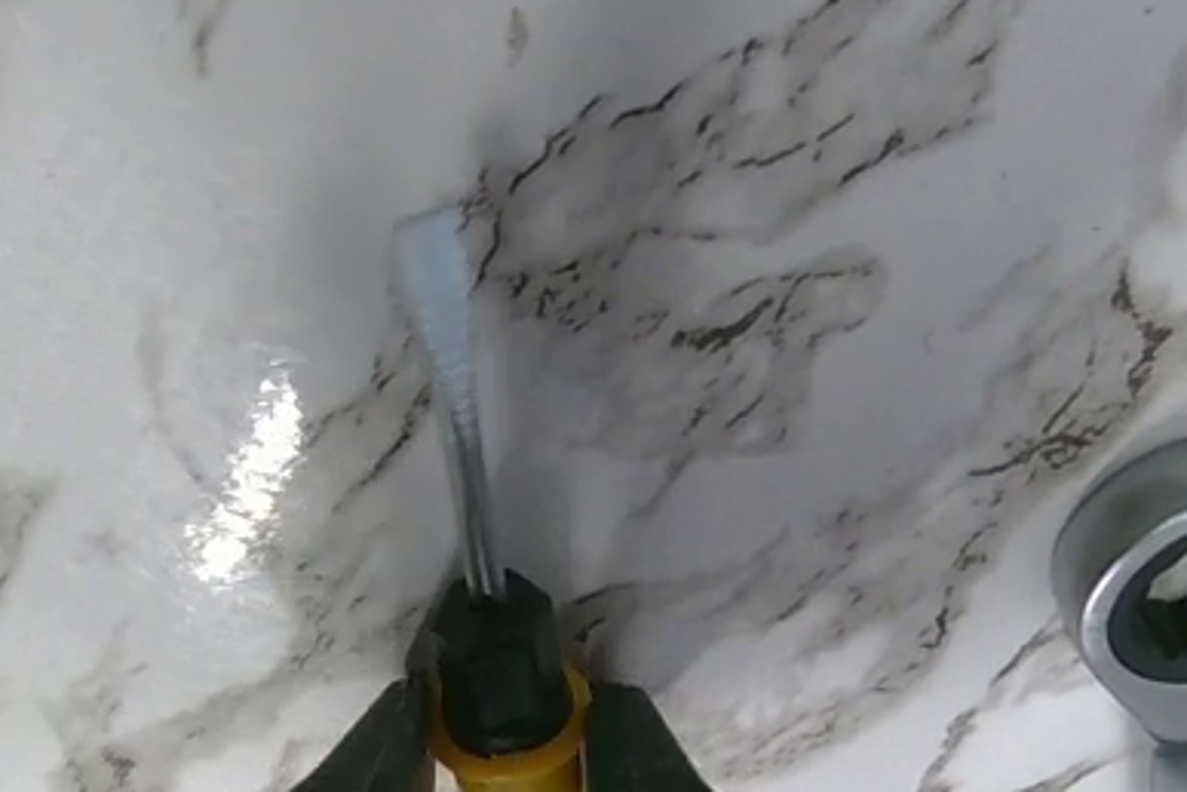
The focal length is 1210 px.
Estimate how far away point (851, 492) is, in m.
0.133
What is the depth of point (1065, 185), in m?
0.110
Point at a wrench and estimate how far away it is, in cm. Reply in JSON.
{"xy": [1173, 636], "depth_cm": 14.1}
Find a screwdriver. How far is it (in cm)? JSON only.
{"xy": [513, 701], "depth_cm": 13.0}
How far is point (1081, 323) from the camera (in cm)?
12.0
